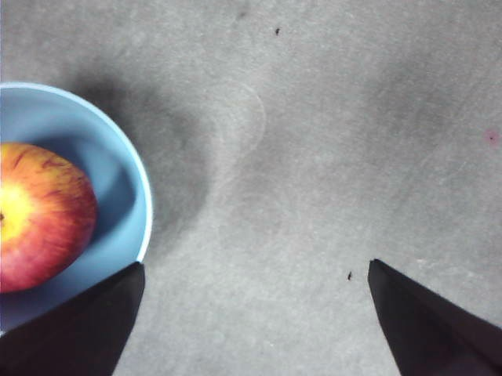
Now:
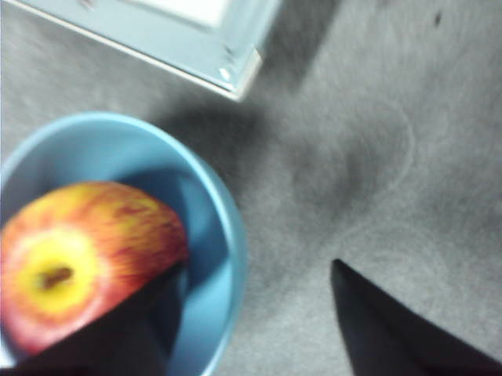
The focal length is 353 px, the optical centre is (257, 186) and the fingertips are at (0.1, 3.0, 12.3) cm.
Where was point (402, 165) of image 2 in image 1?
[259, 133]
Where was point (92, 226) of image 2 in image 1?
[23, 174]
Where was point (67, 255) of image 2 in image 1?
[4, 198]
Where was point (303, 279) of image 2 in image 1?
[193, 219]
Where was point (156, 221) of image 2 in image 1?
[74, 174]
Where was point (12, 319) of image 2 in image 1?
out of view
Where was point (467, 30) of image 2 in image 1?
[295, 41]
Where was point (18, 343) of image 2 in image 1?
out of view
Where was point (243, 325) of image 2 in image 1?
[146, 262]
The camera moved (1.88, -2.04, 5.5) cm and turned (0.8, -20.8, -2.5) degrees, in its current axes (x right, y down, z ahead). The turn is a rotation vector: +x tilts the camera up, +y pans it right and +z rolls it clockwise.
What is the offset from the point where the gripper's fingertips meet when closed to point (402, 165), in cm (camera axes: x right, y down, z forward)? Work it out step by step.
In image 1: (259, 133)
Lens distortion: small
With the camera's turn undone = (259, 133) rotated by (-0.8, 20.8, 2.5) degrees = (396, 137)
Shift in y = 137 - 165 = -28 px
Pixels from centre = 137 - 186 = -49 px
Depth = (focal length * move down - pixels from centre * move ahead) / shift = (353 * (-2.04) - (-49) * 5.5) / (-28) = (-720.12 - (-269.5)) / (-28) = -450.62 / (-28) = 16.1 cm
Right of the camera = (x - centre x) * depth / focal length = (402 - 257) * 16.1 / 353 = 6.6 cm
Down from the camera = (y - centre y) * depth / focal length = (165 - 186) * 16.1 / 353 = -1.0 cm
From the fingertips = (right, down, depth) - fingertips = (6.6, -1.0, 16.1) - (0.1, 3.0, 12.3) = (6.5, -4.0, 3.8) cm
Between the fingers? no
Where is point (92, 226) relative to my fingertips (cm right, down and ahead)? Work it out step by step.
In image 1: (23, 174)
Lens distortion: small
With the camera's turn undone = (23, 174) rotated by (-0.8, 20.8, 2.5) degrees = (178, 174)
Shift in x = 178 - 92 = 86 px
Pixels from centre = 178 - 257 = -79 px
Depth = (focal length * move right - pixels from centre * move ahead) / shift = (353 * 1.88 - (-79) * 5.5) / 86 = (663.64 - (-434.5)) / 86 = 1098.14 / 86 = 12.8 cm
Right of the camera = (x - centre x) * depth / focal length = (92 - 257) * 12.8 / 353 = -6.0 cm
Down from the camera = (y - centre y) * depth / focal length = (226 - 186) * 12.8 / 353 = 1.5 cm
From the fingertips = (right, down, depth) - fingertips = (-6.0, 1.5, 12.8) - (0.1, 3.0, 12.3) = (-6.1, -1.5, 0.5) cm
Between the fingers? no
